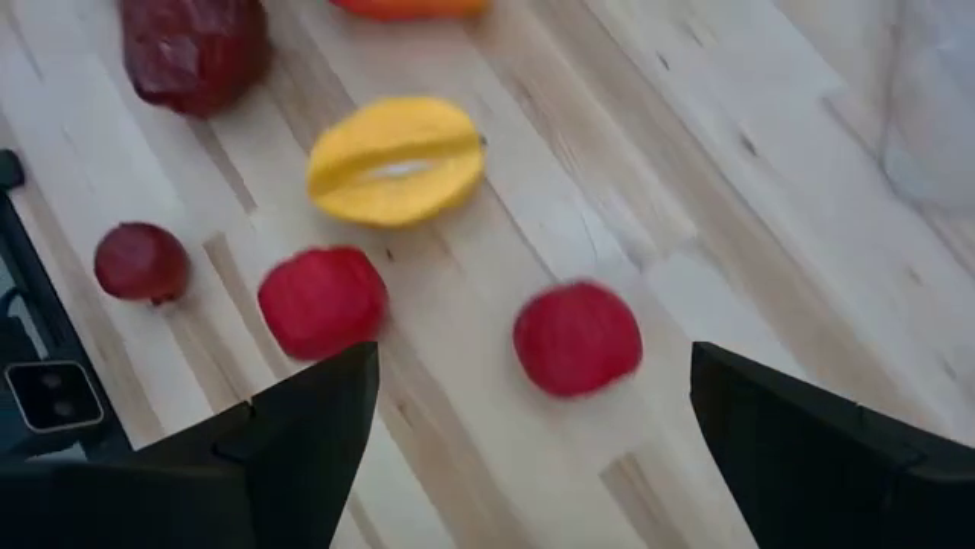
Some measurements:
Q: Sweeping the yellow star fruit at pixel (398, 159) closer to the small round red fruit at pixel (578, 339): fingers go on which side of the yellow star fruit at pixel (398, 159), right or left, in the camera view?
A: Left.
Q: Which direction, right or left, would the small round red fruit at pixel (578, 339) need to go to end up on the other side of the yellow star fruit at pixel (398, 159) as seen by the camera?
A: Left.
